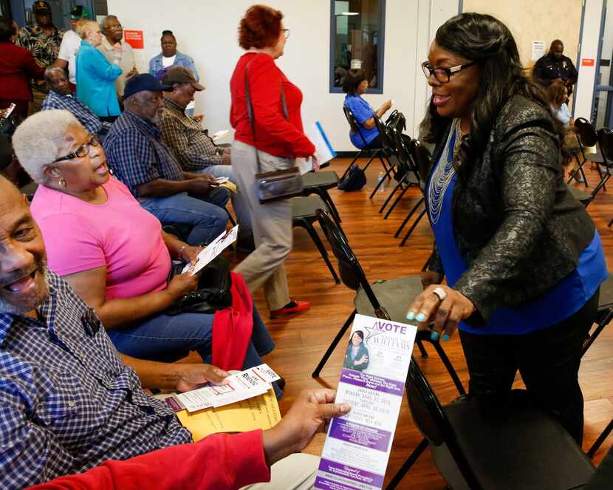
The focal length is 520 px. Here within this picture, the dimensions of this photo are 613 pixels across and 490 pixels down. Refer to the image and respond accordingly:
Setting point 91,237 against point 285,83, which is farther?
point 285,83

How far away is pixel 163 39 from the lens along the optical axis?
716 centimetres

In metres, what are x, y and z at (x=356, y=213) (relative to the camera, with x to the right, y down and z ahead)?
(0.51, -0.32, 5.33)

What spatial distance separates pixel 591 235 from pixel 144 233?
4.63ft

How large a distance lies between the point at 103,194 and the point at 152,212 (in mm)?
1349

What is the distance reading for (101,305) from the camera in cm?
166

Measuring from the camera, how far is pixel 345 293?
3.49 m

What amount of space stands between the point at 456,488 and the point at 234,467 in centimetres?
58

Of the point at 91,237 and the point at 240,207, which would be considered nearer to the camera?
the point at 91,237

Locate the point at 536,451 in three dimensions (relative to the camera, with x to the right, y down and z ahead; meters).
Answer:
(0.58, 0.52, 1.31)

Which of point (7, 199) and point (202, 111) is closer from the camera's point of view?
point (7, 199)

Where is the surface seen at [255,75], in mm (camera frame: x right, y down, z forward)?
(-255, -855, 2643)

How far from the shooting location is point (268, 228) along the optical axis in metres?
2.86

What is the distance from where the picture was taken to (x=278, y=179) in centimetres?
274

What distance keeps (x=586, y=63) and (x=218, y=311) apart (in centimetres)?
948

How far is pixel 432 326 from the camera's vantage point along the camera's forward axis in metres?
1.06

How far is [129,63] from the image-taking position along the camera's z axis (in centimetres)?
714

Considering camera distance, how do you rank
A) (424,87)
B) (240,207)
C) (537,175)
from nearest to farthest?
(537,175) < (240,207) < (424,87)

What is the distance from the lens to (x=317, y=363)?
2689 millimetres

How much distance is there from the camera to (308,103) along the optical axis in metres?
8.23

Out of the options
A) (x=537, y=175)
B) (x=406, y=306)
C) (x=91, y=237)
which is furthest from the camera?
(x=406, y=306)

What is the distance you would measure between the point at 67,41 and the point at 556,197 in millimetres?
6174

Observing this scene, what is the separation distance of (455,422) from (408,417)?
2.94 feet
